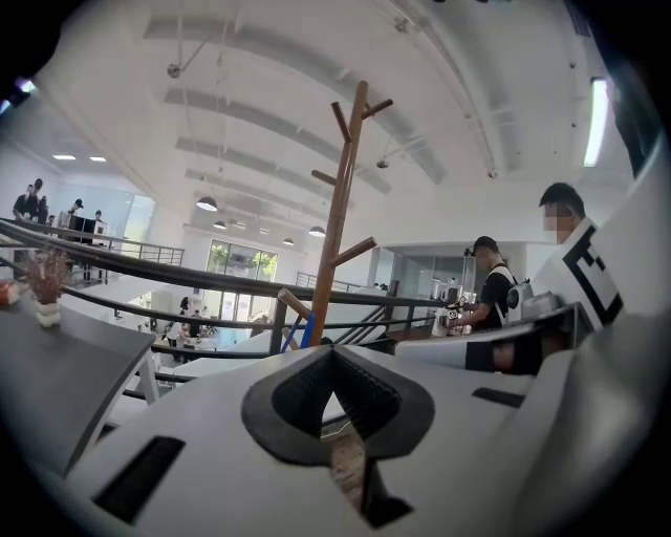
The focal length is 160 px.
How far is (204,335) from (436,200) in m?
7.840

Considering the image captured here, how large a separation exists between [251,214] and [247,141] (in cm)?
280.9

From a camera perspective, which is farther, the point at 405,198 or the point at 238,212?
the point at 238,212

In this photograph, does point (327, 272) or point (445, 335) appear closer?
point (327, 272)

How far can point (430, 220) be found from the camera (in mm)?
3210

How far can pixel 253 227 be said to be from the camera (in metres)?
5.286

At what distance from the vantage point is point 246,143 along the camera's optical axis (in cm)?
265.4

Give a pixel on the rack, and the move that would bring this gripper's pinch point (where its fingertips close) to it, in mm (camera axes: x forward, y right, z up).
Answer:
(338, 226), offset (186, 1, 133)

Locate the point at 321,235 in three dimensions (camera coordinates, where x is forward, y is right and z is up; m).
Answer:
(4.452, -0.338, 0.927)

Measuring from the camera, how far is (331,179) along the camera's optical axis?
12.98 inches

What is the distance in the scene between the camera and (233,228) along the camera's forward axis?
4923mm

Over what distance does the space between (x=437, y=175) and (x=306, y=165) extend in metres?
2.908

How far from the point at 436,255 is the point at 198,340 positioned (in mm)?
7911

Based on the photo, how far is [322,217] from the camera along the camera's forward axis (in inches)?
214.17

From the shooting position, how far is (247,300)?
617.3cm

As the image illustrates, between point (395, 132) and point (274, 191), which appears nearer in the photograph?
point (395, 132)

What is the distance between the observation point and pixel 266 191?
4.379m

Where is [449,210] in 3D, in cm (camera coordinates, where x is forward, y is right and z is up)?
(289.8, 251.4, 125.5)
